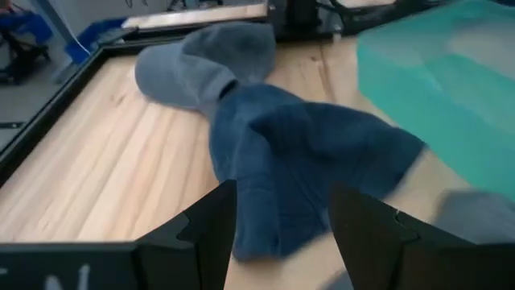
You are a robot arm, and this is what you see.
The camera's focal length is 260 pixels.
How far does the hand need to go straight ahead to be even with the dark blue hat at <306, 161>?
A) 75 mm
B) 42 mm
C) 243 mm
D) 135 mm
D
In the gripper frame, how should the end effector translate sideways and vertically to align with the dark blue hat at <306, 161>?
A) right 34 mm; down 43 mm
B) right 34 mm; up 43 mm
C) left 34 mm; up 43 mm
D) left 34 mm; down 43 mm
A
